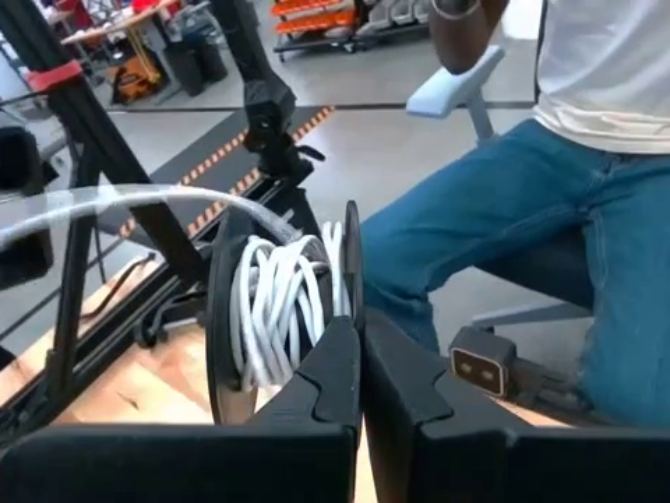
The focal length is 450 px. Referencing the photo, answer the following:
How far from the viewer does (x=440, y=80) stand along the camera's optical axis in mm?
913

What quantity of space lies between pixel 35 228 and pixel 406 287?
1.938ft

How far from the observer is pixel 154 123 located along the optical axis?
3.995 meters

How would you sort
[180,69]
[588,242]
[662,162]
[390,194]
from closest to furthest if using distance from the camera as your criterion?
[662,162] < [588,242] < [390,194] < [180,69]

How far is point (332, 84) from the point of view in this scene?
11.175 feet

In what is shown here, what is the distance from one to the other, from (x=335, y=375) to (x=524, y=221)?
28.55 inches

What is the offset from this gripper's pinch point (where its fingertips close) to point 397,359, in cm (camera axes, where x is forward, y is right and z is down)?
(-3.2, 0.4, -0.2)

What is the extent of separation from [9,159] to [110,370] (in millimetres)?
477

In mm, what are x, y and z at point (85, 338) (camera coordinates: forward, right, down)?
(595, -337, 118)

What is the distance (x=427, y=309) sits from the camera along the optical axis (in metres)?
0.743

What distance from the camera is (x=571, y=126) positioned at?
0.731 meters

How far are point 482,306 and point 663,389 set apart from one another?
2.935ft

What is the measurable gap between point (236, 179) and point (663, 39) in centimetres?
219.1

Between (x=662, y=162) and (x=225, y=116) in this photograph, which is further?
(x=225, y=116)

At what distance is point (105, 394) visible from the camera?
21.03 inches

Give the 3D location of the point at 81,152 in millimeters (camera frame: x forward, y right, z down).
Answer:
(508, -292, -113)

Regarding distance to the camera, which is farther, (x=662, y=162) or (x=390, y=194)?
(x=390, y=194)

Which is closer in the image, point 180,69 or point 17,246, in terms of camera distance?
point 17,246

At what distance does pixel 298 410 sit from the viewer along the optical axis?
0.060 metres

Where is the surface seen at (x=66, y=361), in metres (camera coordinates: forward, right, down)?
(0.534, -0.327, 0.133)

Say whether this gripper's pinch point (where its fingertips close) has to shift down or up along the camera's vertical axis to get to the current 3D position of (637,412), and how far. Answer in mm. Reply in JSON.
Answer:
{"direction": "down", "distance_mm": 154}

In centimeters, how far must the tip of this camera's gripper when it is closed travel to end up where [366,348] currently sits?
2.4

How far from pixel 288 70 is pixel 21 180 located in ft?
14.029

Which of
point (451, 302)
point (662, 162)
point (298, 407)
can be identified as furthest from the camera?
point (451, 302)

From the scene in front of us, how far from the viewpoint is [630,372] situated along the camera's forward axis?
52.3 centimetres

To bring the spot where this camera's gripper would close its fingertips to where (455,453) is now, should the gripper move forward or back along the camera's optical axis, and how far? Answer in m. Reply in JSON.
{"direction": "back", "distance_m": 0.059}

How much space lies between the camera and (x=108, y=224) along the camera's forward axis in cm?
267.9
